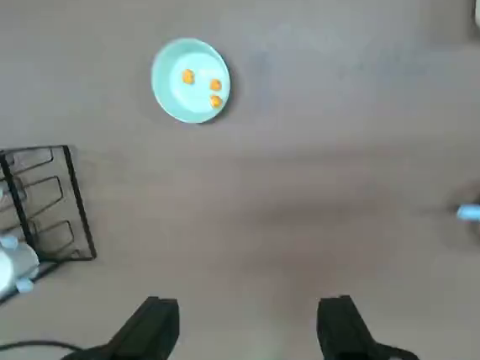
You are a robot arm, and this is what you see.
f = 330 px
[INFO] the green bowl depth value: 536 millimeters
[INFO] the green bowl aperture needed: 119 millimeters
